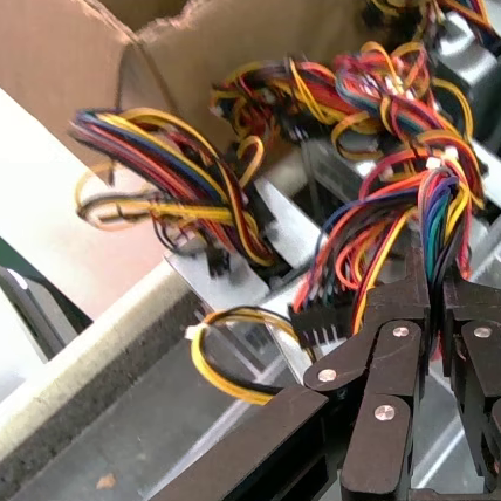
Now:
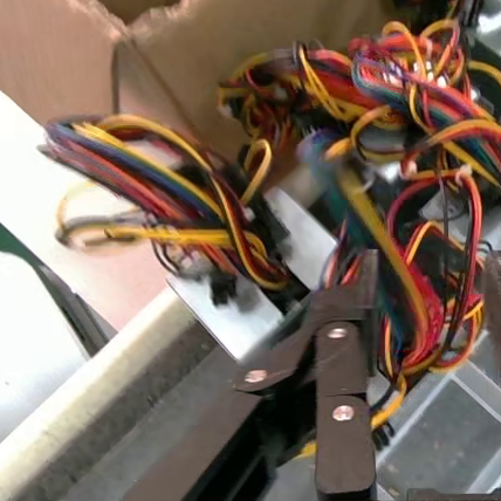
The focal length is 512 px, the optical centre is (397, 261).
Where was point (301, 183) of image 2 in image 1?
[283, 175]
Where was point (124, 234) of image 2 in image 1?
[132, 213]
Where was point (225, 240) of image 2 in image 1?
[228, 217]
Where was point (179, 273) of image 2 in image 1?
[176, 250]
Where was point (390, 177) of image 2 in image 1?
[363, 174]
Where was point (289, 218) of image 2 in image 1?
[275, 205]
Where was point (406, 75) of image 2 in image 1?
[382, 88]
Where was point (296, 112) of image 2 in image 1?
[284, 115]
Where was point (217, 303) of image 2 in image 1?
[213, 275]
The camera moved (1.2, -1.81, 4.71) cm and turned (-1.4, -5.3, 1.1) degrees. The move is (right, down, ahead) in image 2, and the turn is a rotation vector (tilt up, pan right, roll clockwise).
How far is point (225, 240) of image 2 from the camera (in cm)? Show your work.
Match in image 1: (228, 217)
Lens distortion: small
With the camera's turn undone = (228, 217) rotated by (1.4, 5.3, -1.1) degrees = (278, 208)
Disparity in x = 278 − 225 = 53 px
Pixels from centre = 278 − 397 = -119 px
Depth = (focal length × move right − pixels from centre × move ahead) / disparity = (512 × 1.2 − (-119) × 4.71) / 53 = (614.4 − (-560.49)) / 53 = 1174.89 / 53 = 22.2 cm
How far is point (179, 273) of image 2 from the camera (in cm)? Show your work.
Match in image 1: (176, 250)
Lens distortion: small
With the camera's turn undone = (176, 250) rotated by (1.4, 5.3, -1.1) degrees = (230, 242)
Disparity in x = 230 − 179 = 51 px
Pixels from centre = 230 − 397 = -167 px
Depth = (focal length × move right − pixels from centre × move ahead) / disparity = (512 × 1.2 − (-167) × 4.71) / 51 = (614.4 − (-786.57)) / 51 = 1400.97 / 51 = 27.5 cm
